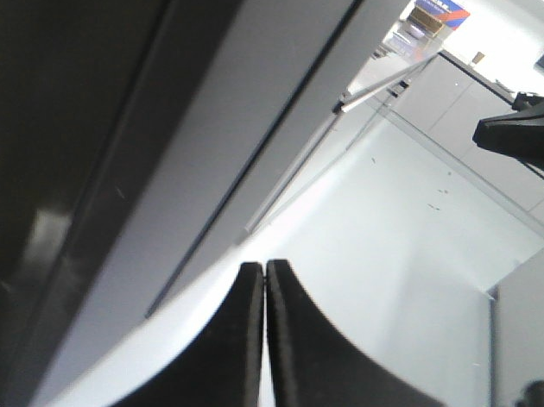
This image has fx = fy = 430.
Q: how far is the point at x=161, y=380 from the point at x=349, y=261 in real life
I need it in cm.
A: Around 192.3 centimetres
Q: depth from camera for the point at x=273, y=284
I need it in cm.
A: Around 10.1 centimetres
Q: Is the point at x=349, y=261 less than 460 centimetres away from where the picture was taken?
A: Yes
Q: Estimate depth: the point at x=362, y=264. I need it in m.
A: Around 1.982 metres
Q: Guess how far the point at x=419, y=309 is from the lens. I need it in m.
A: Around 1.968 metres
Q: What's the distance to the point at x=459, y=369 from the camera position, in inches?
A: Around 71.4 inches
